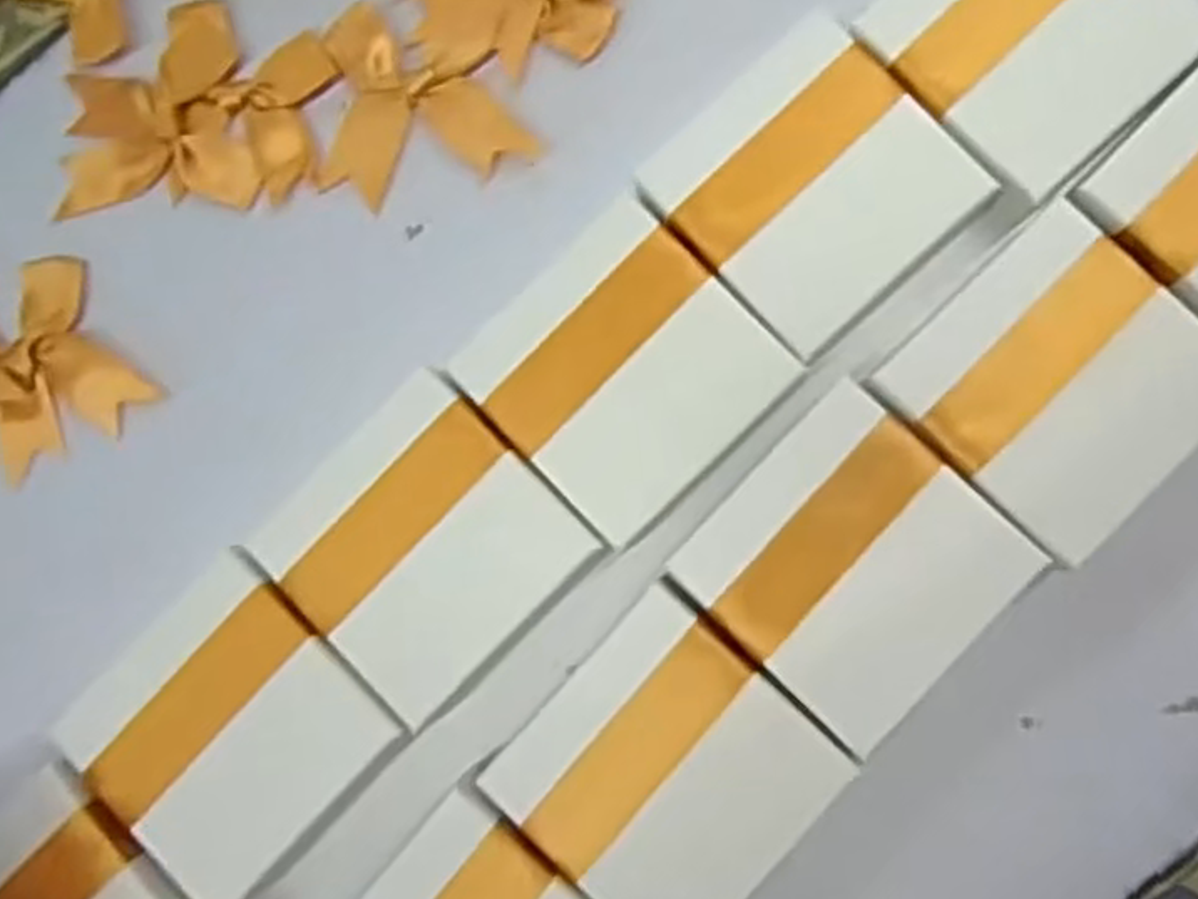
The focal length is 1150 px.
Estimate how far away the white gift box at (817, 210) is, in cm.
31.9
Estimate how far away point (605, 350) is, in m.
0.305
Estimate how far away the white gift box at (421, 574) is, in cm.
31.7
